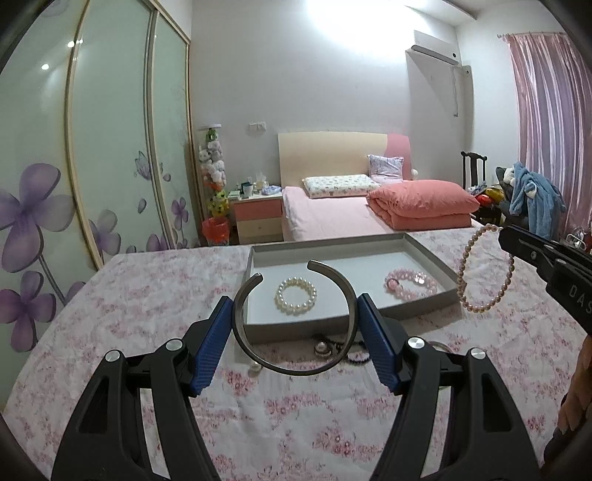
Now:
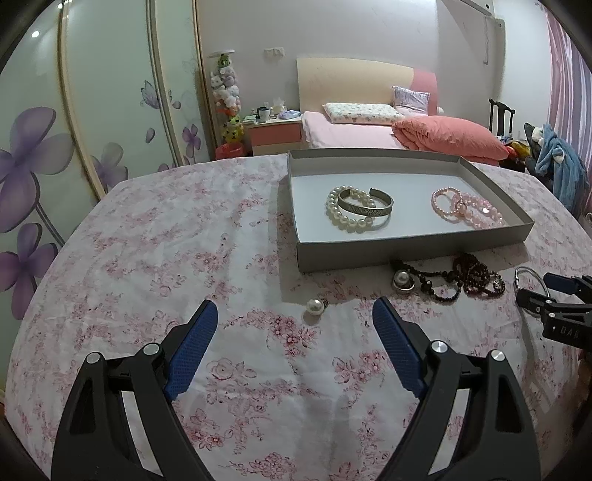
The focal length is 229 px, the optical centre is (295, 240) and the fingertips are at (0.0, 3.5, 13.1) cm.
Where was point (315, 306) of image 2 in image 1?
[255, 366]
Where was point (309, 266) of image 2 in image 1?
[254, 339]
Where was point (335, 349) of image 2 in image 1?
[266, 393]
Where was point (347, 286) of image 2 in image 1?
[281, 353]
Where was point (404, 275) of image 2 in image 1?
[322, 345]
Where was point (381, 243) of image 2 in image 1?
[306, 323]
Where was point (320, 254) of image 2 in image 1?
[261, 331]
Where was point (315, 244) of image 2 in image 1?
[256, 325]
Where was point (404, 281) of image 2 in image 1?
[322, 349]
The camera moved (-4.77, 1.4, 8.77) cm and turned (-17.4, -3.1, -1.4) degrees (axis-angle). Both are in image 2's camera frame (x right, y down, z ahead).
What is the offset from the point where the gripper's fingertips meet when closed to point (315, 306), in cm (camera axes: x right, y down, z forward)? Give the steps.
In image 1: (255, 366)
Lens distortion: too large to triangulate
Depth ≈ 16.2 cm
Right of the camera ≈ 1.5 cm
Down from the camera ≈ 4.9 cm
From the fingertips = (right, down, depth) - fingertips = (1.5, 4.9, 16.2) - (0.0, 3.5, 13.1) = (1.5, 1.4, 3.1) cm
Between the fingers? no
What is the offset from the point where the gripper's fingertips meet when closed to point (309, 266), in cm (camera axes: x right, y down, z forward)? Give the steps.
In image 1: (254, 339)
Lens distortion: too large to triangulate
Depth ≈ 18.8 cm
Right of the camera = (x - centre x) * depth / focal length = (309 - 295) * 18.8 / 229 = 1.1 cm
Down from the camera = (y - centre y) * depth / focal length = (266 - 240) * 18.8 / 229 = 2.1 cm
From the fingertips = (right, down, depth) - fingertips = (1.1, 2.1, 18.8) - (0.0, 3.5, 13.1) = (1.1, -1.4, 5.7) cm
Between the fingers? no
